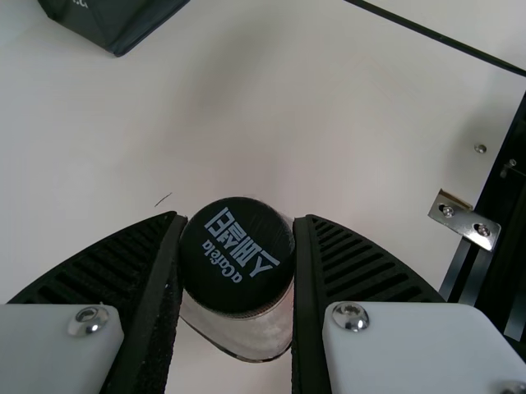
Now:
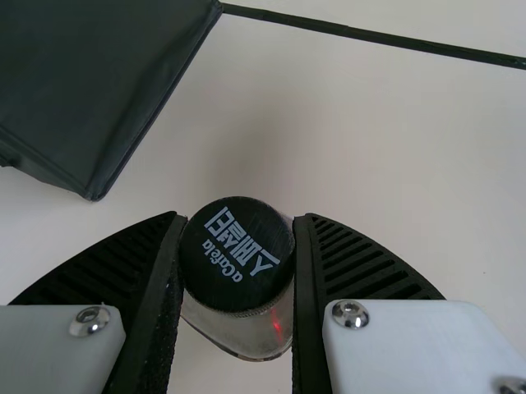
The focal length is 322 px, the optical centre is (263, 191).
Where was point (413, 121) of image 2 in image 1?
[356, 56]
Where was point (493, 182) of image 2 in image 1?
[396, 102]
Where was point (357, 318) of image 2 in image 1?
on the gripper
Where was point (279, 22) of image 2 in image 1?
out of view
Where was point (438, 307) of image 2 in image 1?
on the gripper
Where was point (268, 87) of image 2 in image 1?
[261, 13]
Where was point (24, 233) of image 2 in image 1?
[58, 66]
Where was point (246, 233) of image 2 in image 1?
moved
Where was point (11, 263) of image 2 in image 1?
[45, 82]
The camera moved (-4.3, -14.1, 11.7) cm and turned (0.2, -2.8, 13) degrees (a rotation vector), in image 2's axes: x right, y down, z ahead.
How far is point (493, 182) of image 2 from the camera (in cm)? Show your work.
Match in image 1: (396, 102)
Lens distortion: small
With the camera's turn undone = (396, 102) rotated by (-0.2, 2.8, -13) degrees = (391, 71)
Parallax in y = 71 - 182 = -111 px
Pixels from centre = 71 - 191 = -120 px
Depth = (focal length · move down - pixels from centre · move ahead) / parallax = (322 · (-14.1) - (-120) · 11.7) / (-111) = (-4540.2 - (-1404)) / (-111) = -3136.2 / (-111) = 28.3 cm
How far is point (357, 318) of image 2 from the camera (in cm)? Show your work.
Match in image 1: it moves with the camera, so can't triangulate
Depth by eye ≈ 6.7 cm
